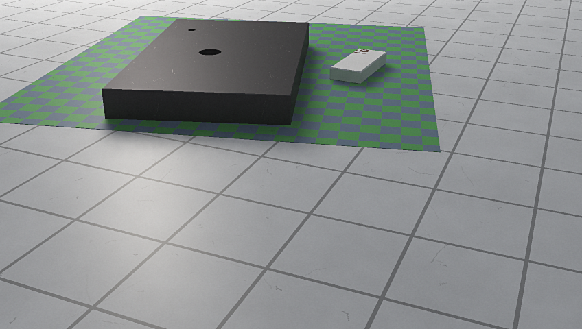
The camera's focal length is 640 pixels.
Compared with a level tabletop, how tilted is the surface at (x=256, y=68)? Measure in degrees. about 0°
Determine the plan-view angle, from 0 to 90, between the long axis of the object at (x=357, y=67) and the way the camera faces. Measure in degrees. about 26°
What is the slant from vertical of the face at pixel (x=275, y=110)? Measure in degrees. about 0°
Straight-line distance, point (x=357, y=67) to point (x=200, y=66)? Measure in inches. about 4.9 inches
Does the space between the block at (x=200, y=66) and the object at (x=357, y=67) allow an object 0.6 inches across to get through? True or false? true
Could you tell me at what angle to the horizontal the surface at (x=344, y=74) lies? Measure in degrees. about 90°
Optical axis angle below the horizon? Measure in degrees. about 26°
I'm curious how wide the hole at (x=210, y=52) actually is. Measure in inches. about 0.7 inches
